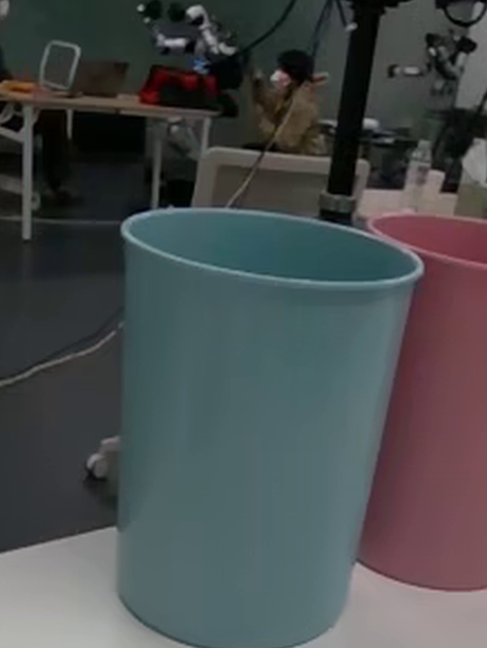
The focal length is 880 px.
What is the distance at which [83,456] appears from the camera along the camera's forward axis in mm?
2557

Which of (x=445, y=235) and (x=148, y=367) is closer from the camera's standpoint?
(x=148, y=367)

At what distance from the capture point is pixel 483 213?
7.953ft

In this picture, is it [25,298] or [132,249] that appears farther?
[25,298]

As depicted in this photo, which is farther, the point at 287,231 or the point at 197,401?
the point at 287,231

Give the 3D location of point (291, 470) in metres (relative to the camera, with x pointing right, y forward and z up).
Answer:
(0.025, 0.448, -0.076)

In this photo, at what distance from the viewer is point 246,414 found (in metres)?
0.44

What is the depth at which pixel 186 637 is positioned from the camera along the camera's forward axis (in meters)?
0.49

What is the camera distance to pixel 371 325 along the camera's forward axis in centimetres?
43.7

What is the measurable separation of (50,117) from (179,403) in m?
5.32

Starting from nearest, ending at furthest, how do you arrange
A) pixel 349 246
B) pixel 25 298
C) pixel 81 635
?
pixel 81 635 → pixel 349 246 → pixel 25 298

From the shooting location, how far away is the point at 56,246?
486.3 centimetres

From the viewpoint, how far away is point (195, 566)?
470 millimetres

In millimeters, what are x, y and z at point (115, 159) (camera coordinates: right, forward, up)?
(-1000, 7250, 1262)

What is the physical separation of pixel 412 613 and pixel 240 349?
9.22 inches

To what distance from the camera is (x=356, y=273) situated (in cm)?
54.3

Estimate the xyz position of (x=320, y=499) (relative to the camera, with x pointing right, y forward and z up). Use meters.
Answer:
(0.041, 0.461, -0.094)

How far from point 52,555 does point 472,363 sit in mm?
294

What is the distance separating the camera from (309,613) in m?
0.49

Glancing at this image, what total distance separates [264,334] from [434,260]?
0.463ft

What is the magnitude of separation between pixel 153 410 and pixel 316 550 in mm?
119

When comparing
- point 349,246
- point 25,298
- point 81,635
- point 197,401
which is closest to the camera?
point 197,401

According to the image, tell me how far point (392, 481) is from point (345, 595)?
0.264ft
